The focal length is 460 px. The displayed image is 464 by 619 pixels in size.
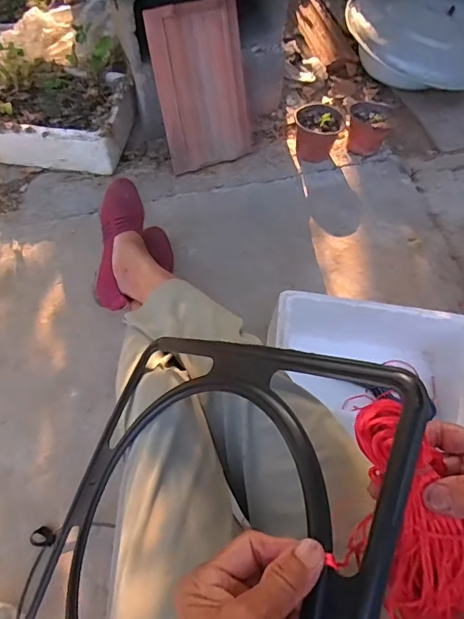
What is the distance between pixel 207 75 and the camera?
3.330 ft

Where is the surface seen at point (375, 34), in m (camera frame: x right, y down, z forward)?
(0.386, -0.739, 1.223)

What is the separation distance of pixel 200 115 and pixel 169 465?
858 mm

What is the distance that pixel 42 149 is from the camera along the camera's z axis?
3.474 ft

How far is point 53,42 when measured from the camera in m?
1.227

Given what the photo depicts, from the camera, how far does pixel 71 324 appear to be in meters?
0.884

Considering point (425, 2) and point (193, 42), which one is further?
point (425, 2)

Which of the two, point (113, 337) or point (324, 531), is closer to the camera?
point (324, 531)

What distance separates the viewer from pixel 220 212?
1.055 metres

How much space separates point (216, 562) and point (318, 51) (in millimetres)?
1508

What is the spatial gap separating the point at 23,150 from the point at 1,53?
21.8cm

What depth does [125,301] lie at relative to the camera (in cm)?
80.6

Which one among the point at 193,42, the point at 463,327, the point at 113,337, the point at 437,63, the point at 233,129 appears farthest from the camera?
the point at 437,63

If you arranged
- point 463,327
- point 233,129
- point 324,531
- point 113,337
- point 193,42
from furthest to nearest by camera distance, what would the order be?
point 233,129 → point 193,42 → point 113,337 → point 463,327 → point 324,531

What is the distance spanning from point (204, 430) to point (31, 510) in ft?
1.393

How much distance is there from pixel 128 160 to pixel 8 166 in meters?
0.293

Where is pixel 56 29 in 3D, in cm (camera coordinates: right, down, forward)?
(-47.9, -76.1, 123.7)

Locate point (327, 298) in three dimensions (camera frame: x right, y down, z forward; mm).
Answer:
(166, -19, 797)

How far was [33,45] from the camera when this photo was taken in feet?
3.849

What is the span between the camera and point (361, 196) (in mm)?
1106

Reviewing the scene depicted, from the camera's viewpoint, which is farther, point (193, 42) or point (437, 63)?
point (437, 63)

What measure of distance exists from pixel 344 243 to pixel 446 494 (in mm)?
790

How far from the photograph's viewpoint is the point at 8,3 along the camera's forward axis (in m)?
1.314
